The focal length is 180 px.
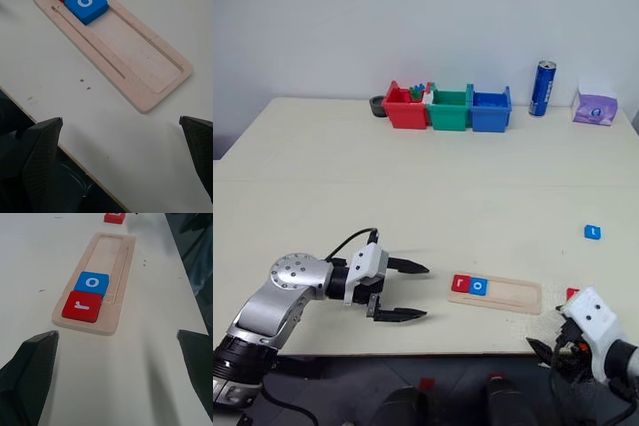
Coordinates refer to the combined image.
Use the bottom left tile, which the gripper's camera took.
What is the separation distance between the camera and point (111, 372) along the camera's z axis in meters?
0.139

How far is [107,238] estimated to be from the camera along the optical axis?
0.851ft

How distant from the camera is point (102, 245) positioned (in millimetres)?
247

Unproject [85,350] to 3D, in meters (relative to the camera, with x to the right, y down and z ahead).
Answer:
(-0.018, 0.027, 0.149)

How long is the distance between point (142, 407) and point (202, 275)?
1.054 m

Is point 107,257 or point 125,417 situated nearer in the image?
point 125,417

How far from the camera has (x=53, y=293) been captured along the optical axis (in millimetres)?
191

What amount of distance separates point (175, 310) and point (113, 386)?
10.2cm

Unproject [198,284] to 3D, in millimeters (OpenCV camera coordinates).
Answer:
(542, -208, 1040)

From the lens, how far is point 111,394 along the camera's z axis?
12.9cm

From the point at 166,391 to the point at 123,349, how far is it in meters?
0.046

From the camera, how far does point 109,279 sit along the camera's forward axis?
7.76 inches

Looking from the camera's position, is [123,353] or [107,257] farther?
[107,257]

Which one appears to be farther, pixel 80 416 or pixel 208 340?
pixel 80 416

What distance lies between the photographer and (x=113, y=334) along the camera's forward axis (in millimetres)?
158

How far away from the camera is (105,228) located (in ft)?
0.951

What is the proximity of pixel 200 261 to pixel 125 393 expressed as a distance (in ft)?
3.373
